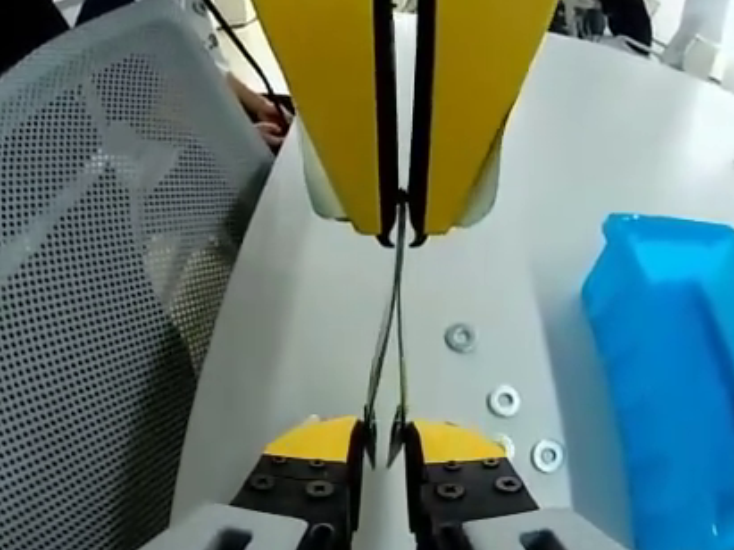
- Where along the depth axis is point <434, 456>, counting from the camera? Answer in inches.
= 3.4
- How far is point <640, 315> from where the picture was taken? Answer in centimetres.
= 13.2
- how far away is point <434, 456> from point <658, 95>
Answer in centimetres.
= 65.4
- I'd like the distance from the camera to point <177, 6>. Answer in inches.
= 7.4
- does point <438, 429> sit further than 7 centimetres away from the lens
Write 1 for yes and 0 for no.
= 1
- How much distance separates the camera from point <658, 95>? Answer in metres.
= 0.425
